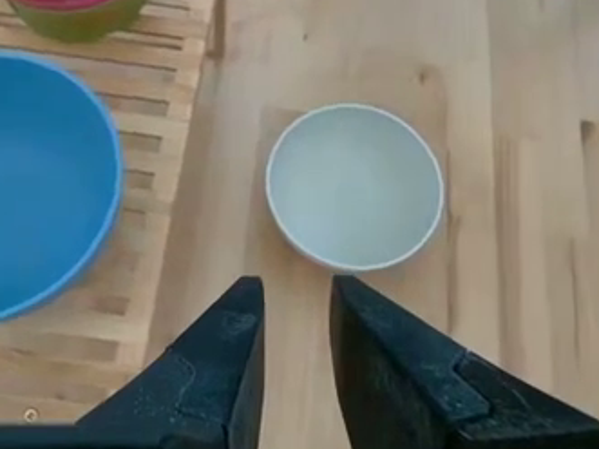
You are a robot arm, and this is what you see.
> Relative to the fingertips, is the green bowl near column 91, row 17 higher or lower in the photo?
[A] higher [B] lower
A
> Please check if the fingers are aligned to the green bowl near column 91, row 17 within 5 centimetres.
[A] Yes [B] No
B
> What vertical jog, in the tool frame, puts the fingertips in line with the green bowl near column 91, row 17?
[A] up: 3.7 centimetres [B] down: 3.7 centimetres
A
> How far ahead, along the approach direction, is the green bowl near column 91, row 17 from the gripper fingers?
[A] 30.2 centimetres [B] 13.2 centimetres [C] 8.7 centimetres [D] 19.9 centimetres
A
